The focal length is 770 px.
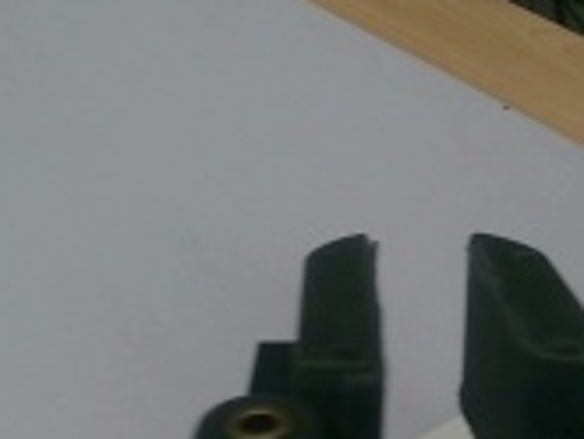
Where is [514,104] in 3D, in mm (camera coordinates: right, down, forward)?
(99, -51, 338)

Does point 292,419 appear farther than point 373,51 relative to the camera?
No

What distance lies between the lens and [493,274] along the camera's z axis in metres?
0.090

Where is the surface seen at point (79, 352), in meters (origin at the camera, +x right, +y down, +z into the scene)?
(-0.062, 0.039, 0.227)

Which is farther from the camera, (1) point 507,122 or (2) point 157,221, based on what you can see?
(1) point 507,122

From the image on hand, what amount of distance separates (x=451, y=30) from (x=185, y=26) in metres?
0.130

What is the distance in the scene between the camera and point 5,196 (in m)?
0.269

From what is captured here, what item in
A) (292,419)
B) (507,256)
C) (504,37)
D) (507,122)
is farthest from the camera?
(504,37)

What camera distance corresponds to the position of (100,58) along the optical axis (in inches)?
12.56

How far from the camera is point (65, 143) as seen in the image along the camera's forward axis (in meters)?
0.285

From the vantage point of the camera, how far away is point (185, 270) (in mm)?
246

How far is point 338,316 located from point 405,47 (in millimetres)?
295

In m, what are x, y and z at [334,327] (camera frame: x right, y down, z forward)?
(0.005, 0.012, 0.083)

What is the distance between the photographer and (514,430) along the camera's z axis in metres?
0.077

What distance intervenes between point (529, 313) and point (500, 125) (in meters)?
0.228

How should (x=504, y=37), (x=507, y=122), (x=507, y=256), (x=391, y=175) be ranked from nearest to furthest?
(x=507, y=256) < (x=391, y=175) < (x=507, y=122) < (x=504, y=37)

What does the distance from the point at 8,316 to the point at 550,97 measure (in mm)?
244

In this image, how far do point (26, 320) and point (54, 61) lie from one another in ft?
0.415

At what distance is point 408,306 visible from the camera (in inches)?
9.34

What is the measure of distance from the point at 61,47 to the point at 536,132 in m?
0.195

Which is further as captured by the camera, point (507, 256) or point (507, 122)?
point (507, 122)

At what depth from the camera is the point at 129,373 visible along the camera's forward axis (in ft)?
0.727

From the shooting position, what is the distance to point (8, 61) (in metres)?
0.318
